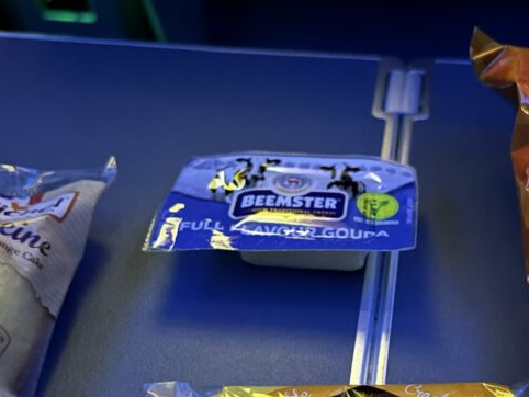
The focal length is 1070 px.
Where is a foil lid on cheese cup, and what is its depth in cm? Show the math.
Position in the image: (290, 210)
Endpoints: (160, 210), (416, 207)
Span in the image = √((416 − 160)² + (210 − 207)²) = 256 px
Actual span ≈ 7.8 cm
Depth = focal length × actual span ÷ span in the image = 1070 × 7.8 ÷ 256 = 32.6 cm
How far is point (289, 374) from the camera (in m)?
0.302
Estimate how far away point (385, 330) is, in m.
0.312
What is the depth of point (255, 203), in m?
0.324
